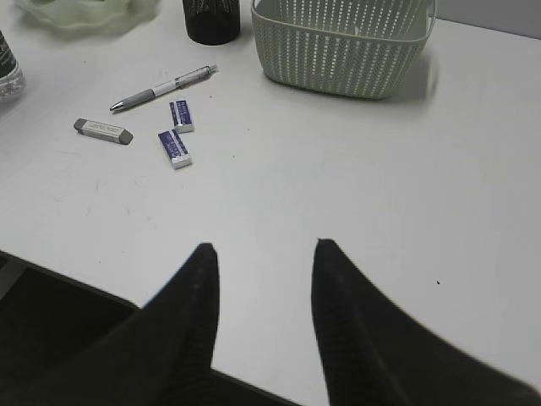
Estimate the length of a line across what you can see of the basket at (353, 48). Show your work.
Physical span ≈ 18.8 cm
Edge pixels: (257, 49), (422, 49)
Span in pixels = 422 - 257 = 165 px
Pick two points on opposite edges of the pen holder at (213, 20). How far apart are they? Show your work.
Physical span ≈ 7.3 cm
Edge pixels: (186, 22), (239, 22)
Span in pixels = 239 - 186 = 53 px
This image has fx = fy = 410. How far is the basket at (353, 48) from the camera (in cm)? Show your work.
Distance = focal length · physical span / span in pixels = 410 · 18.8 / 165 = 46.7 cm
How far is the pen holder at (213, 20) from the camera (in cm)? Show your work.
Distance = focal length · physical span / span in pixels = 410 · 7.3 / 53 = 56.5 cm
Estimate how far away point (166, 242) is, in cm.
38.4
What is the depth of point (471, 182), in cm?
43.6
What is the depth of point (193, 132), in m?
0.473
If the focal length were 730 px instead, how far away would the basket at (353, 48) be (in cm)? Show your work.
Distance = focal length · physical span / span in pixels = 730 · 18.8 / 165 = 83.2 cm
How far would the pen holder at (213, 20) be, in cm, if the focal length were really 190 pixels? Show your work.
Distance = focal length · physical span / span in pixels = 190 · 7.3 / 53 = 26.2 cm
